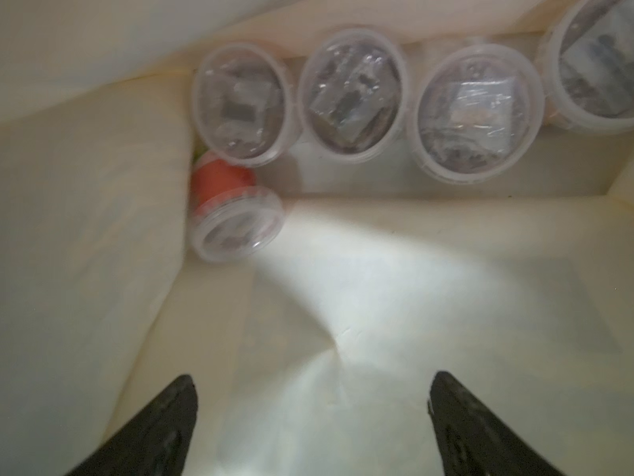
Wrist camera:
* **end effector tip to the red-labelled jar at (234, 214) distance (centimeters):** 12.1
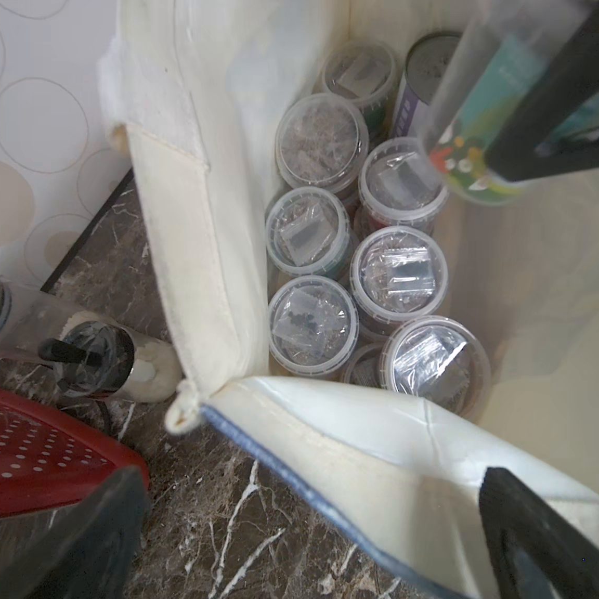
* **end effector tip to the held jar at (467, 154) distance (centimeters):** 11.2
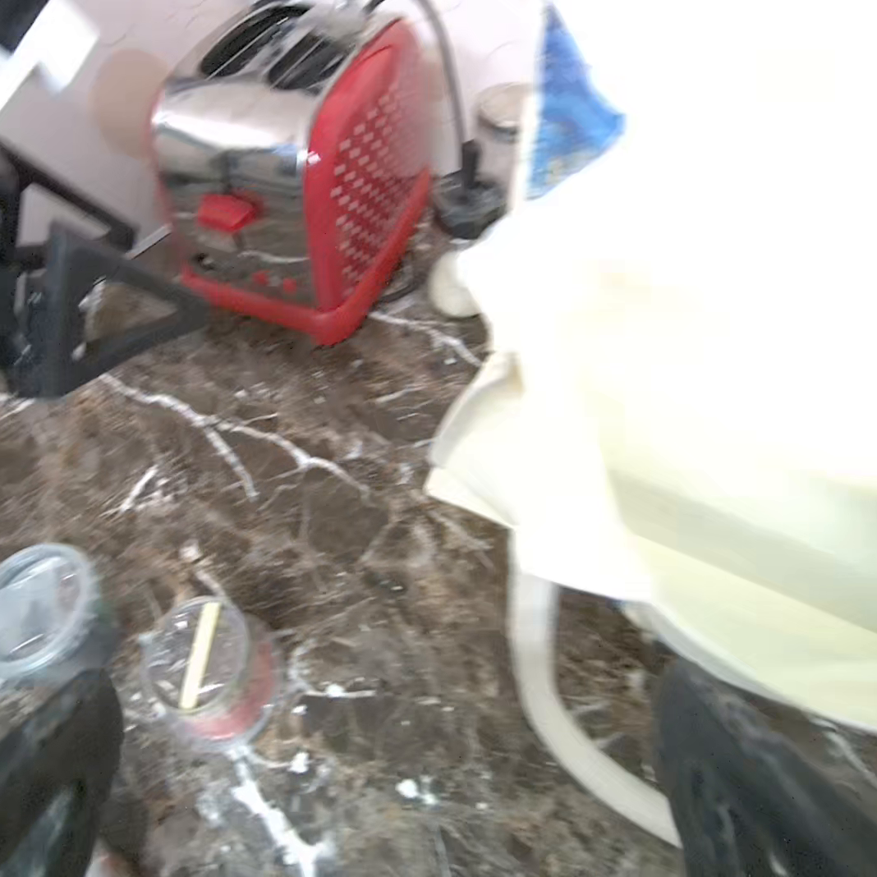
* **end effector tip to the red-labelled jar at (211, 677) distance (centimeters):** 23.3
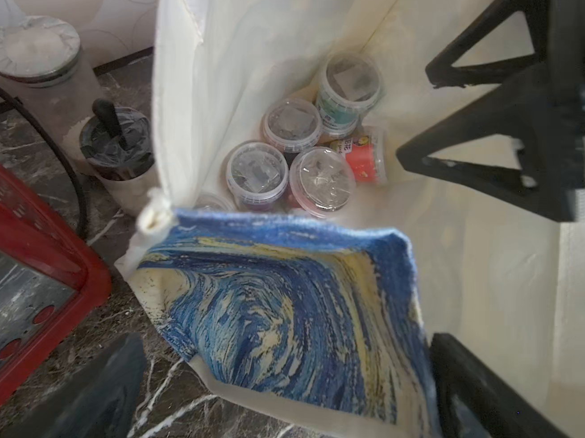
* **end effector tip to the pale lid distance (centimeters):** 29.5
